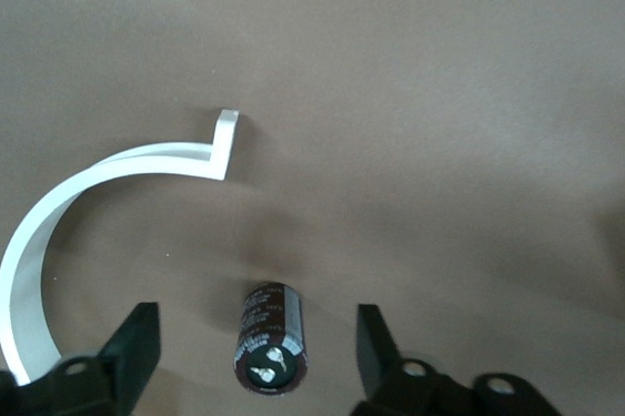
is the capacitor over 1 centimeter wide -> yep
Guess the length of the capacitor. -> approximately 5.1 centimeters
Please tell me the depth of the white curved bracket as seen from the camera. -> approximately 18.5 centimeters
